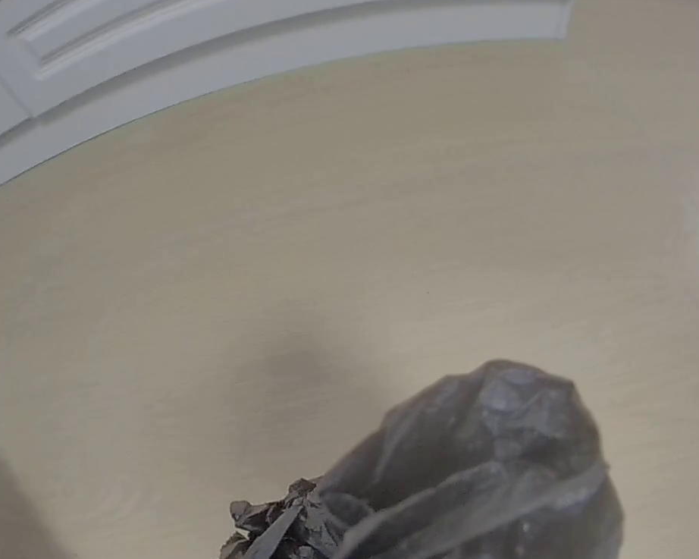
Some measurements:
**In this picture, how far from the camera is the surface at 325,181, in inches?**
Approximately 16.4in.

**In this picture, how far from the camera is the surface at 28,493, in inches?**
Approximately 11.6in.

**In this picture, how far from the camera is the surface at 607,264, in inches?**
Approximately 12.4in.

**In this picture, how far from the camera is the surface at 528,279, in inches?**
Approximately 12.6in.

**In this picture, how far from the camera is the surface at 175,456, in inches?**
Approximately 11.5in.

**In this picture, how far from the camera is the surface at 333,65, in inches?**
Approximately 21.2in.

